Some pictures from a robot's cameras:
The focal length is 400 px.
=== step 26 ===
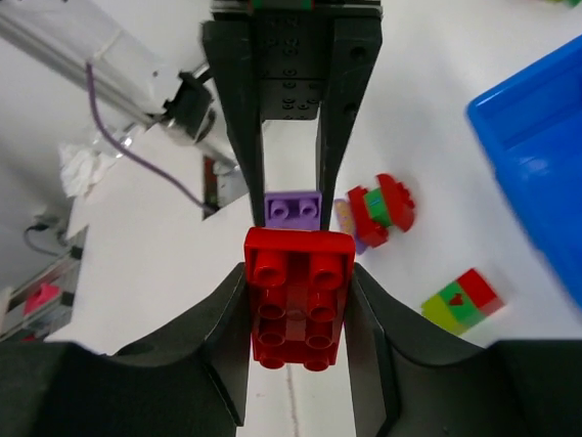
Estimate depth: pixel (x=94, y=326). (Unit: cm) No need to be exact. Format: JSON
{"answer_cm": 74}
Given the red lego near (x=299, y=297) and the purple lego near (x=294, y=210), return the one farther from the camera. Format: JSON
{"answer": "purple lego"}
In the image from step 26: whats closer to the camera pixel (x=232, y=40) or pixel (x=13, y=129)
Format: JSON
{"answer": "pixel (x=232, y=40)"}
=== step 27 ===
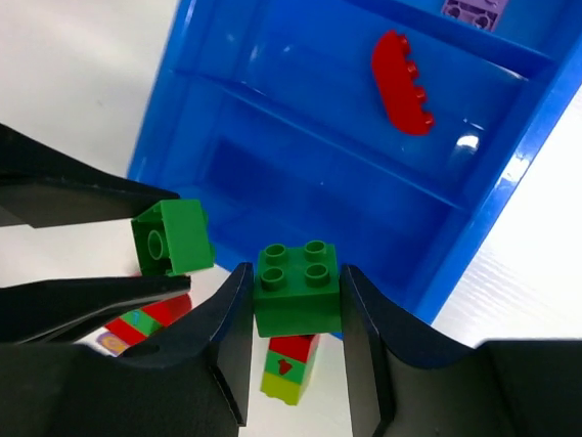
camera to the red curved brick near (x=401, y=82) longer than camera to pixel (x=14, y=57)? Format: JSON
{"answer": false}
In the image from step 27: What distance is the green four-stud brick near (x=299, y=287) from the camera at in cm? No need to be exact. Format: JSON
{"answer_cm": 14}
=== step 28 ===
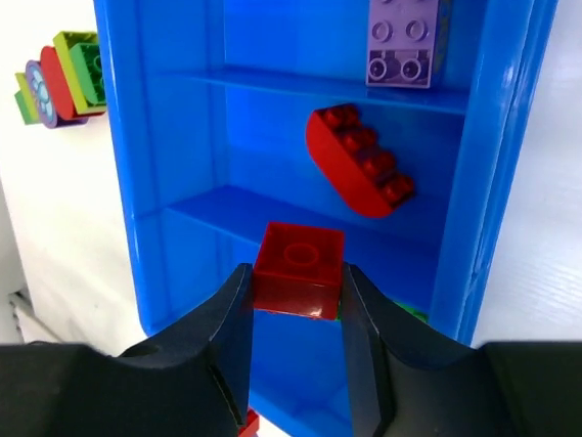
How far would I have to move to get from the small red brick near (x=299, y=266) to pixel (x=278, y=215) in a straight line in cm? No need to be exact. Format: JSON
{"answer_cm": 11}
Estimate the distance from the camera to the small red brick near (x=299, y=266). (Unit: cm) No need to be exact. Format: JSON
{"answer_cm": 14}
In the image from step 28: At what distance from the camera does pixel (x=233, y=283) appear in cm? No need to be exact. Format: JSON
{"answer_cm": 12}
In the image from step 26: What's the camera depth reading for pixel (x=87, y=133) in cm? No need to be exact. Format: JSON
{"answer_cm": 103}
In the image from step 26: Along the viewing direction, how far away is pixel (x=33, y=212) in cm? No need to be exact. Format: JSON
{"answer_cm": 127}
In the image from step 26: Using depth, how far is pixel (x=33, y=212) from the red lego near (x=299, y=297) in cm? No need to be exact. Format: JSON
{"answer_cm": 140}
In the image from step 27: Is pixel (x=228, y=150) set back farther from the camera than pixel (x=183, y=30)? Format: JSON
{"answer": true}
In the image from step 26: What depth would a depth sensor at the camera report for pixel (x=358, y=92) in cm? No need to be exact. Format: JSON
{"answer_cm": 20}
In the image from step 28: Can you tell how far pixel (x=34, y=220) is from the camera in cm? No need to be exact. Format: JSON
{"answer_cm": 58}
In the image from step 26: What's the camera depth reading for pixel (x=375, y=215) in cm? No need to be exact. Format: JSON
{"answer_cm": 42}
